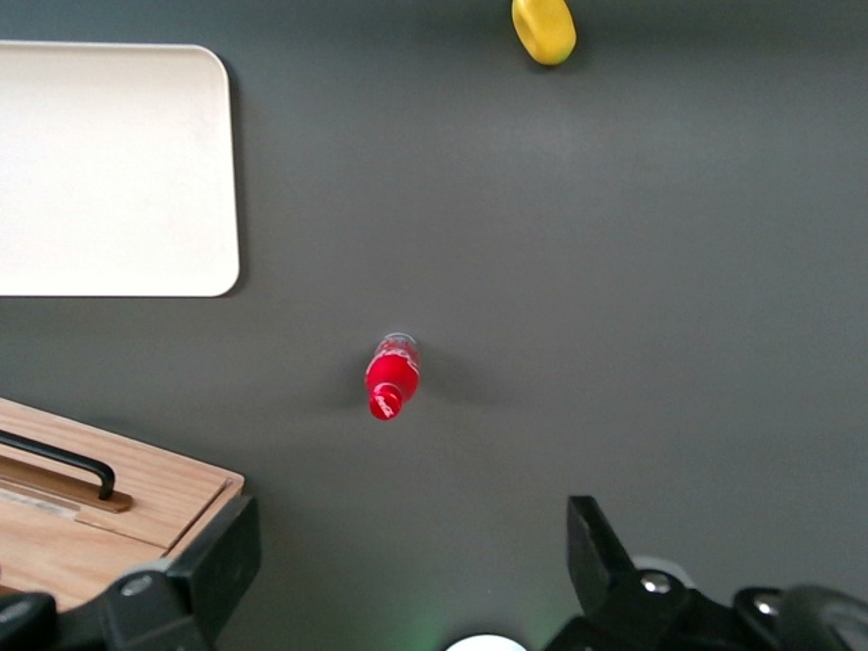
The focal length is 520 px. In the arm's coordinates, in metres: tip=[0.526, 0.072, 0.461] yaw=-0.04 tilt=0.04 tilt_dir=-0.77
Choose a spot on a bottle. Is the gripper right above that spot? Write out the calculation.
Bottle: at (393, 369)
Spot straight below the gripper: (420, 310)
Error right in the image ≈ -0.025 m
Error up in the image ≈ -0.039 m
Image right, in the arm's axes = (cos(yaw), sin(yaw)) = (cos(-0.04), sin(-0.04)) = (0.999, -0.040)
Image up, in the arm's axes = (-sin(yaw), cos(yaw)) = (0.040, 0.999)
Move = error right × image right + error up × image up = -0.025 × (0.999, -0.040) + (-0.039) × (0.040, 0.999) = (-0.027, -0.038) m
Target = tip + move = (0.526, 0.072) + (-0.027, -0.038) = (0.499, 0.034) m
Distance to move = √((-0.027)² + (-0.038)²) = 0.047 m
Lined up (within 0.02 m)? 0.047 ≥ 0.02, so no
